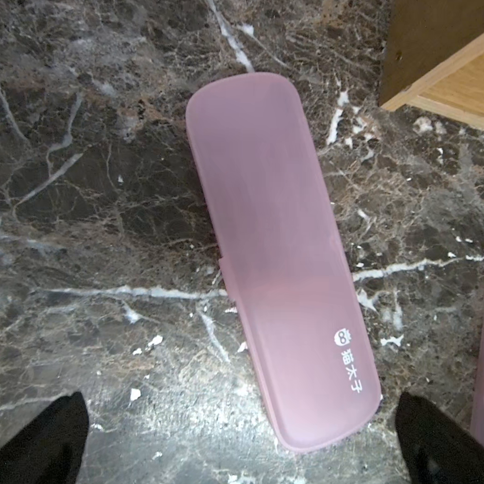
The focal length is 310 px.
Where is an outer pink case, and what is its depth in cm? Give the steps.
Position in the image: (284, 264)
Opposite edges: (230, 77), (334, 441)
Size in pixels = sqrt((334 - 230)**2 + (441 - 77)**2) = 379 px
Actual size ~ 21.7 cm
Depth = focal length * actual size / size in pixels = 310 * 21.7 / 379 = 17.7 cm
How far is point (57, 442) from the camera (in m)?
0.08
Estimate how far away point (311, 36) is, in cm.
21.9
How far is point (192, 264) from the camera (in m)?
0.19
